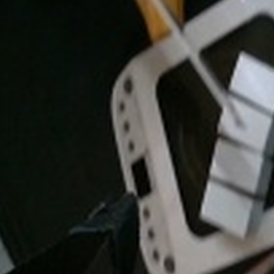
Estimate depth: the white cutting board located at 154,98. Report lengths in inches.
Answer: 14.3 inches
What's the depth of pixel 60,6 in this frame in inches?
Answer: 18.2 inches
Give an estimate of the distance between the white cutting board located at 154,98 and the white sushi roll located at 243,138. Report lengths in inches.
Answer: 3.8 inches
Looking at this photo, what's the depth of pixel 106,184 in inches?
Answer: 16.5 inches
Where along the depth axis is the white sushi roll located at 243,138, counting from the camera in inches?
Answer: 11.4 inches
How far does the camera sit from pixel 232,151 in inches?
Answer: 11.6 inches
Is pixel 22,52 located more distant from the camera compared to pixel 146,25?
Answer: yes
